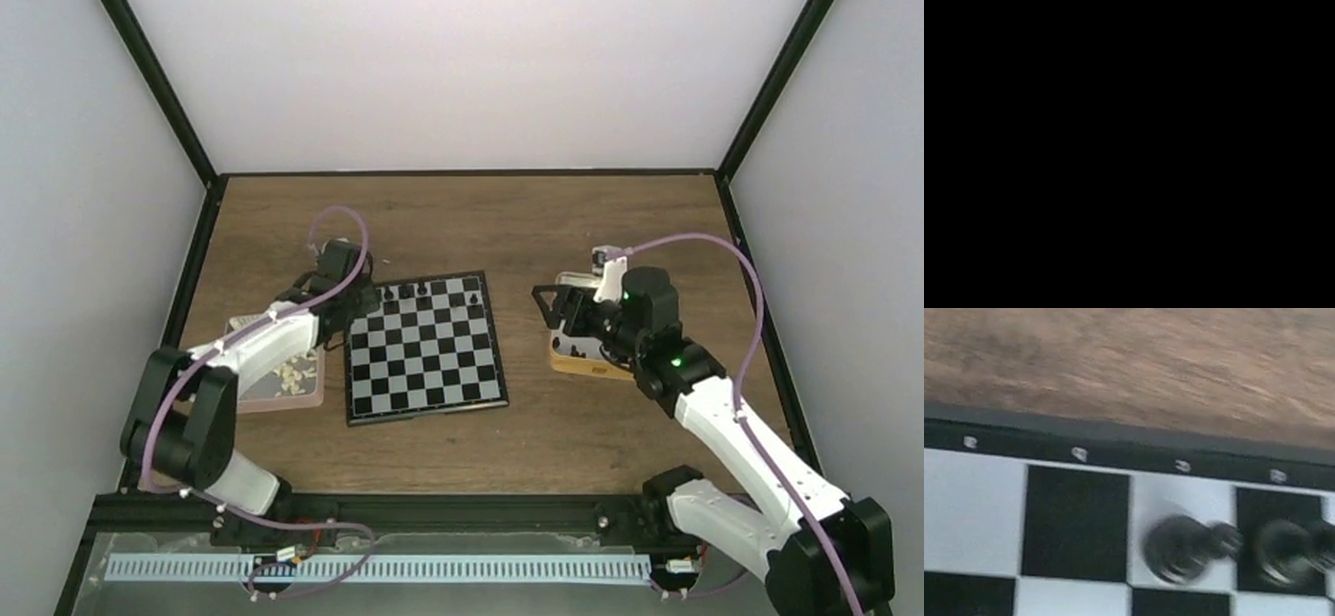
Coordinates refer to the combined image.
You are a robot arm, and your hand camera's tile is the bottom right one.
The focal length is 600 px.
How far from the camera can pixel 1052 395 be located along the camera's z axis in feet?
0.63

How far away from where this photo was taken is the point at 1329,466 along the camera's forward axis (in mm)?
201

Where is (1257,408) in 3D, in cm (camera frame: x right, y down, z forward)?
(4.4, -1.9, 21.8)

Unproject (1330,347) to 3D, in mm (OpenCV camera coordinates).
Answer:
(73, -43, 234)

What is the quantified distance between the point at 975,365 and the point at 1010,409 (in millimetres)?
18

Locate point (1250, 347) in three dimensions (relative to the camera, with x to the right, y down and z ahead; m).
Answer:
(0.042, -0.041, 0.222)

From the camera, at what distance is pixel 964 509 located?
0.524ft

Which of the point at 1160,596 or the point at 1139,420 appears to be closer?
the point at 1160,596

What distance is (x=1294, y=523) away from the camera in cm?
18.4

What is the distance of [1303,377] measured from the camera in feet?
0.74

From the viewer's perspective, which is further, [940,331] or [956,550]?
[940,331]

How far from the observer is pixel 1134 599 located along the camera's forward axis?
170 mm

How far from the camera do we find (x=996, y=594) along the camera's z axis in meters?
0.16

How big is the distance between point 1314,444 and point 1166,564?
0.269 ft

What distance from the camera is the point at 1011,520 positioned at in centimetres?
16.3

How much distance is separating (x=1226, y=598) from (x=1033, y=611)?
0.06m

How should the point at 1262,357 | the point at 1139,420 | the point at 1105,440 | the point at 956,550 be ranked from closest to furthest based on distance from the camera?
the point at 956,550 < the point at 1105,440 < the point at 1139,420 < the point at 1262,357

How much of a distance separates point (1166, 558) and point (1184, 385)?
0.07 meters

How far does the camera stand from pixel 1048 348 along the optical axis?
0.644 ft

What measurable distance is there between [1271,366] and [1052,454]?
9.4cm

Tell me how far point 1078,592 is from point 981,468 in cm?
4.3

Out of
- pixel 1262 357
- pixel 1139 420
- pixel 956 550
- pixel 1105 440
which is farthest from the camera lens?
pixel 1262 357

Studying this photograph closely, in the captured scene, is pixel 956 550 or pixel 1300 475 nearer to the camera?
pixel 956 550
